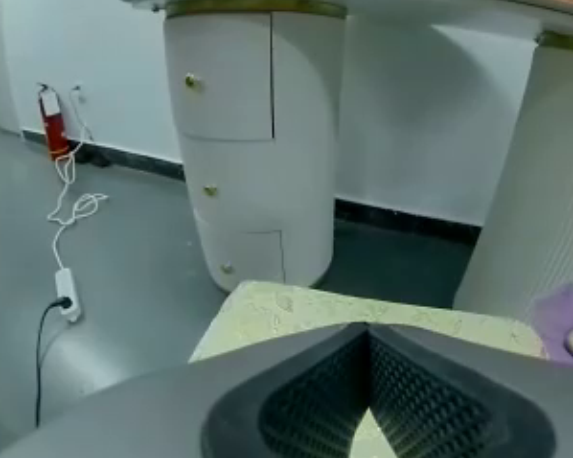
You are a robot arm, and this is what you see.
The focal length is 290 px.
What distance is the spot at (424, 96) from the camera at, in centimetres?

The depth is 74 cm.

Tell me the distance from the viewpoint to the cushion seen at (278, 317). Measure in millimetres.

Somewhere near 284 mm.

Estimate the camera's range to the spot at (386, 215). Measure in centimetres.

About 104 cm.

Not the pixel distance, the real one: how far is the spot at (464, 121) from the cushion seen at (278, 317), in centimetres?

80 cm or so.

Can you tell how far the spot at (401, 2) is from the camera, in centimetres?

Roughly 32 cm.

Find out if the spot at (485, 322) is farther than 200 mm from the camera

yes

